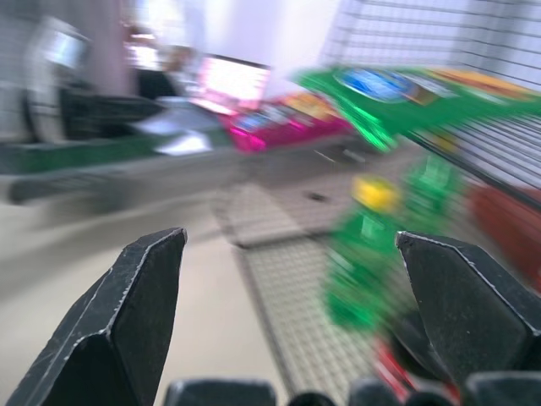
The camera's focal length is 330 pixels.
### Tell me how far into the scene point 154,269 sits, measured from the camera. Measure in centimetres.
7.6cm

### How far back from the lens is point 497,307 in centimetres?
6.4cm

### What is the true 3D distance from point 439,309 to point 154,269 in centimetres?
7.0cm

